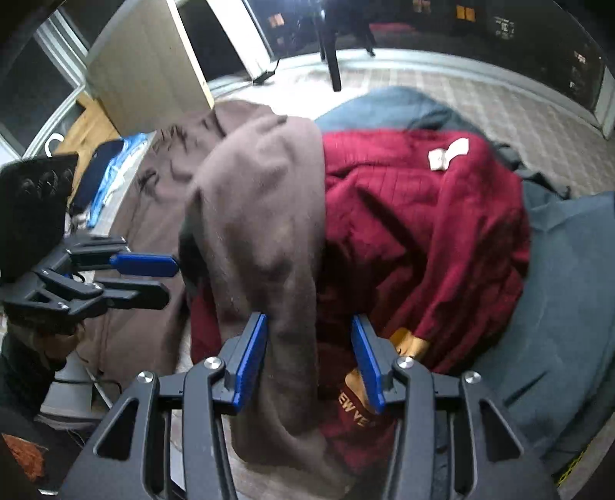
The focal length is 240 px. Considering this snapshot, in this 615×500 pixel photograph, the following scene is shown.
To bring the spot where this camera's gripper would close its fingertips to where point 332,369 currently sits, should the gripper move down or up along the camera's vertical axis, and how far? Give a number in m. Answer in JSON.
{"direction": "down", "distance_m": 0.029}

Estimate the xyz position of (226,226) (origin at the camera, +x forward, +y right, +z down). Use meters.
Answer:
(0.115, -0.041, -0.016)

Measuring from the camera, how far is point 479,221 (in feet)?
0.353

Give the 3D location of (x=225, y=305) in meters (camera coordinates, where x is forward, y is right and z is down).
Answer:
(0.118, -0.043, 0.025)

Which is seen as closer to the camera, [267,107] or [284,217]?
[284,217]

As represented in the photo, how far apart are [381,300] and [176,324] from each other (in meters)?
0.238

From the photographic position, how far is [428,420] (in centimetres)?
4.7

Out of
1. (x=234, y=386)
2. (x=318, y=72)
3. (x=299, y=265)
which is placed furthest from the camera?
(x=318, y=72)

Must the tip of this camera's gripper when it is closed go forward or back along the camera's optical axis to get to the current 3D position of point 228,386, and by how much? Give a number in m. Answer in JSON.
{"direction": "back", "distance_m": 0.062}

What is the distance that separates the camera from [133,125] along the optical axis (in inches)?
22.26

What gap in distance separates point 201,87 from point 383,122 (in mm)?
499

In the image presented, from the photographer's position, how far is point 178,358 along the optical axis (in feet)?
0.753

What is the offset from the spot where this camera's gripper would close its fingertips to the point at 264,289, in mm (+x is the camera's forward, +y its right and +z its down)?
(-14, -22, -21)

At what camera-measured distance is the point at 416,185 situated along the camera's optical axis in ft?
0.391

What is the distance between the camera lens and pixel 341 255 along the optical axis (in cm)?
11.4

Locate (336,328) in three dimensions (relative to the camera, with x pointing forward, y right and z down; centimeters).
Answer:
(12.6, 1.6, 3.9)

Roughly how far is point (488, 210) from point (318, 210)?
0.342 feet

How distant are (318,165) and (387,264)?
65 millimetres

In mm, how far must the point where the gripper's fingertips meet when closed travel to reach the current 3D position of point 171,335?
205

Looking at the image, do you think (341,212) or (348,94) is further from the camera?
(348,94)

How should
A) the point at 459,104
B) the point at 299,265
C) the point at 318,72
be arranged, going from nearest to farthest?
the point at 299,265 < the point at 459,104 < the point at 318,72

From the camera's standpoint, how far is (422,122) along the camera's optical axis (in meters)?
0.147

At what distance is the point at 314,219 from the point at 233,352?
0.070 m

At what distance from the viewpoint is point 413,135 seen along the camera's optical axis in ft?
0.471

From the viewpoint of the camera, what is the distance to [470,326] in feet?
0.371

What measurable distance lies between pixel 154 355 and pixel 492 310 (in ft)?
1.123

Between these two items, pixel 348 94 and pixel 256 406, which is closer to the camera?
pixel 256 406
